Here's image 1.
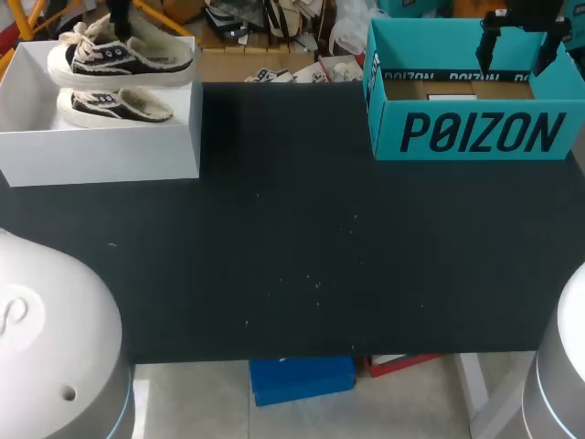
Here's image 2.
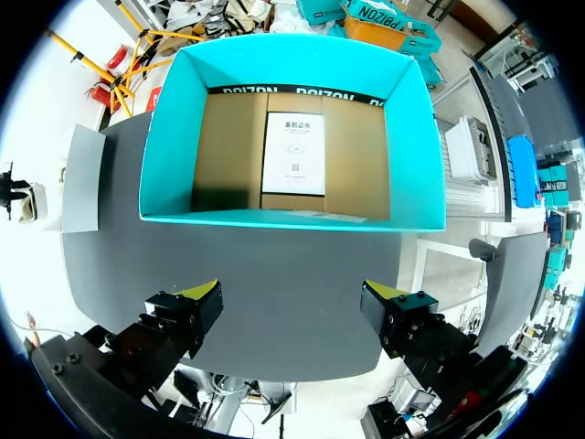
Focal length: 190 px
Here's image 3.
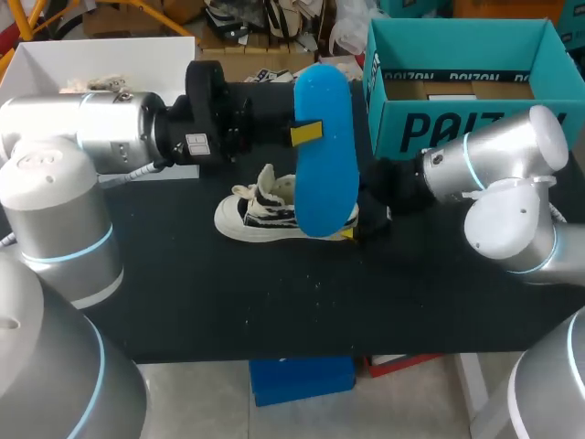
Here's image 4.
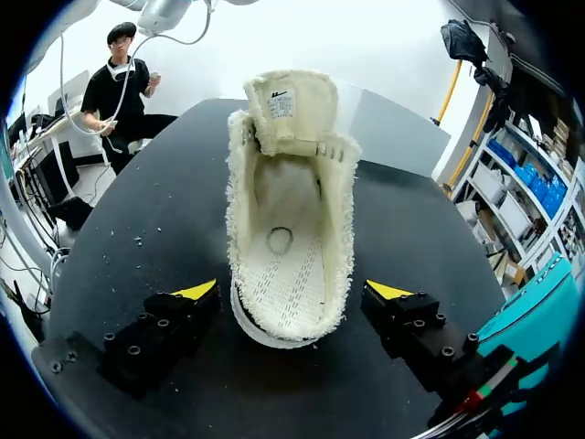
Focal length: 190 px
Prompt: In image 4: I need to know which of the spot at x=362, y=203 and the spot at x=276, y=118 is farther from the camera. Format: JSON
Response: {"result": "spot at x=362, y=203"}

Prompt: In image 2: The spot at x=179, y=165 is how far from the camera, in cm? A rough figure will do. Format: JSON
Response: {"result_cm": 28}

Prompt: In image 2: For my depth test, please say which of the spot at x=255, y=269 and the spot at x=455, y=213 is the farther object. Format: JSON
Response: {"result": "spot at x=455, y=213"}

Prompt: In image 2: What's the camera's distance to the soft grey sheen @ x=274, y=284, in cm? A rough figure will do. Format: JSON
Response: {"result_cm": 35}

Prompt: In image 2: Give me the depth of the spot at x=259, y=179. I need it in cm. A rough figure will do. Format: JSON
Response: {"result_cm": 34}

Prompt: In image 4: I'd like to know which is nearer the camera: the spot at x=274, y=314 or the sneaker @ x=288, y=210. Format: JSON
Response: {"result": "spot at x=274, y=314"}

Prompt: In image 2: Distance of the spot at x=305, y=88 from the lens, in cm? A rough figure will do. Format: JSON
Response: {"result_cm": 32}

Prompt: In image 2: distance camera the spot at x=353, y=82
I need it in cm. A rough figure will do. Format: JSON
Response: {"result_cm": 29}

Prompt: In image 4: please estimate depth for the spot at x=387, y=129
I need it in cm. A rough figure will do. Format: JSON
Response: {"result_cm": 32}

